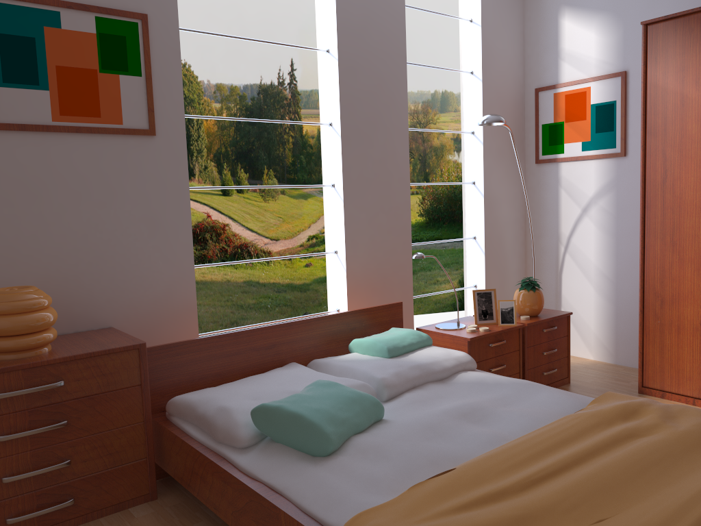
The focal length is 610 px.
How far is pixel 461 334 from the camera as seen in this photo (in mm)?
3075

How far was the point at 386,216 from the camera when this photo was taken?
355cm

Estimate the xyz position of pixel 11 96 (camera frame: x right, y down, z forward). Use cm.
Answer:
(-130, -64, 232)

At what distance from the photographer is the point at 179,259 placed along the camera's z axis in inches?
110

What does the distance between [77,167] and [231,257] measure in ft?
9.05

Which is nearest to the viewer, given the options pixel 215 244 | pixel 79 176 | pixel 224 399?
pixel 224 399

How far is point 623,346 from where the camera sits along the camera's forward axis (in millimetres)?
3895

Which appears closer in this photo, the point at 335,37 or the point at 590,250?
the point at 335,37

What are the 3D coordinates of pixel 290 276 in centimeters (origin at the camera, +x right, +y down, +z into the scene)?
(-54, 12, 552)

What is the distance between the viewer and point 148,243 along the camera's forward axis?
8.82 ft

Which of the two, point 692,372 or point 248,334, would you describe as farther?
point 692,372

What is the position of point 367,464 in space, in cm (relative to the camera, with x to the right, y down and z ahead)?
(5, 62, 188)

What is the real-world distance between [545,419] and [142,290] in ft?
5.74

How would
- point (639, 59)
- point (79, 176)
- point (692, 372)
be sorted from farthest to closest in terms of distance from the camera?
point (639, 59)
point (692, 372)
point (79, 176)

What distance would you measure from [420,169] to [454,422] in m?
4.03

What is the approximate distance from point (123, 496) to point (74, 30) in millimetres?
1839

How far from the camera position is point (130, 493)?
2.29m

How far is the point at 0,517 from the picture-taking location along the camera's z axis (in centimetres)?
202

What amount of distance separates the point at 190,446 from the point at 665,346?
2495 millimetres

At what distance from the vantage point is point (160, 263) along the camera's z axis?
2729 millimetres

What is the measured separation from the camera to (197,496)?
2.15m

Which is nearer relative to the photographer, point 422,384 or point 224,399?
point 224,399

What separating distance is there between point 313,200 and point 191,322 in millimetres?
2881
